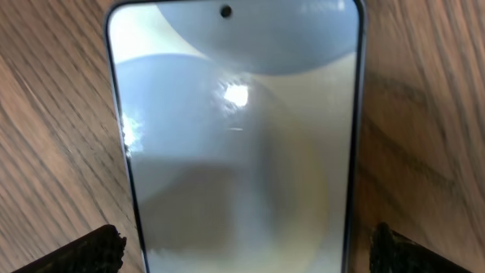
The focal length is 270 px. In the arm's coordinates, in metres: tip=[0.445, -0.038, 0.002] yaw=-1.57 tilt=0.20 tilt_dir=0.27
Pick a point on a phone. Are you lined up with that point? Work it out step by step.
Phone: at (237, 70)
Going straight down, the gripper lands at: (247, 240)
Offset right in the image ≈ -0.003 m
Offset up in the image ≈ 0.059 m
Image right, in the arm's axes = (cos(yaw), sin(yaw)) = (cos(-1.57), sin(-1.57)) = (0.001, -1.000)
Image up, in the arm's axes = (-sin(yaw), cos(yaw)) = (1.000, 0.001)
Move = offset right × image right + offset up × image up = -0.003 × (0.001, -1.000) + 0.059 × (1.000, 0.001) = (0.059, 0.003) m
Target = tip + move = (0.445, -0.038) + (0.059, 0.003) = (0.504, -0.035) m
Length of the move = √(0.059² + 0.003²) = 0.059 m
Lined up (within 0.02 m)? 0.059 ≥ 0.02, so no
